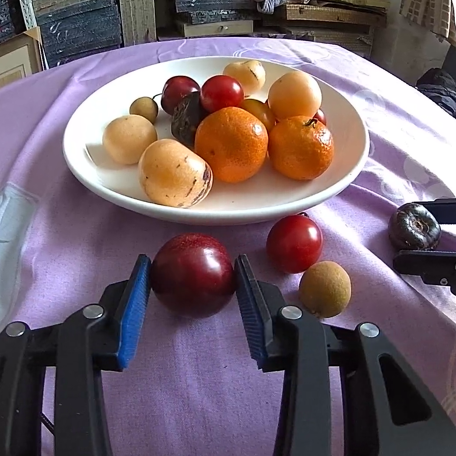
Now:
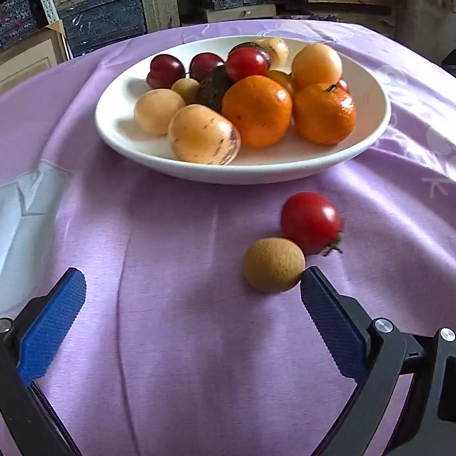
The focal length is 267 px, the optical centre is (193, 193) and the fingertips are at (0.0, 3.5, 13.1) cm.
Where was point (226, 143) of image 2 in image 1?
[198, 184]
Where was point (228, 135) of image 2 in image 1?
[201, 175]
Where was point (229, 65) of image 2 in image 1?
[204, 93]
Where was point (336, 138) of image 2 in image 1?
[313, 174]
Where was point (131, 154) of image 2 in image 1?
[98, 189]
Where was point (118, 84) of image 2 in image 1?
[88, 105]
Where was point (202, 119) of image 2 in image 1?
[175, 157]
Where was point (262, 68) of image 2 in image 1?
[238, 98]
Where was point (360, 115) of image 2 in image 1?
[338, 149]
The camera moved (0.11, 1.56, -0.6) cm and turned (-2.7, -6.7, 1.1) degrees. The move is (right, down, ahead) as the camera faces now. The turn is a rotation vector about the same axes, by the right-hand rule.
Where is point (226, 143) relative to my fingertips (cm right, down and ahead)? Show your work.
In image 1: (198, 184)
Lens distortion: small
Without the rotation = (198, 184) rotated by (2.7, 6.7, -1.1) degrees = (229, 171)
Parallax in y = 171 − 143 = 28 px
Pixels from centre = 171 − 193 = -22 px
Depth = (focal length × move down − pixels from centre × move ahead) ÷ parallax = (267 × 1.56 − (-22) × (-0.6)) ÷ 28 = (416.52 − 13.2) ÷ 28 = 403.32 ÷ 28 = 14.4 cm
Right of the camera = (x − centre x) × depth ÷ focal length = (226 − 193) × 14.4 ÷ 267 = 1.8 cm
Down from the camera = (y − centre y) × depth ÷ focal length = (143 − 193) × 14.4 ÷ 267 = -2.7 cm
Offset = (right, down, depth) − fingertips = (1.8, -2.7, 14.4) − (0.0, 3.5, 13.1) = (1.8, -6.2, 1.3) cm
Between the fingers? no
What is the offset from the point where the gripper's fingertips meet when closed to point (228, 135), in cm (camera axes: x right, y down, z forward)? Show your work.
In image 1: (201, 175)
Lens distortion: small
Without the rotation = (201, 175) rotated by (2.7, 6.7, -1.1) degrees = (232, 162)
Parallax in y = 162 − 135 = 27 px
Pixels from centre = 162 − 193 = -31 px
Depth = (focal length × move down − pixels from centre × move ahead) ÷ parallax = (267 × 1.56 − (-31) × (-0.6)) ÷ 27 = (416.52 − 18.6) ÷ 27 = 397.92 ÷ 27 = 14.7 cm
Right of the camera = (x − centre x) × depth ÷ focal length = (228 − 193) × 14.7 ÷ 267 = 1.9 cm
Down from the camera = (y − centre y) × depth ÷ focal length = (135 − 193) × 14.7 ÷ 267 = -3.2 cm
Offset = (right, down, depth) − fingertips = (1.9, -3.2, 14.7) − (0.0, 3.5, 13.1) = (1.9, -6.7, 1.6) cm
Between the fingers? no
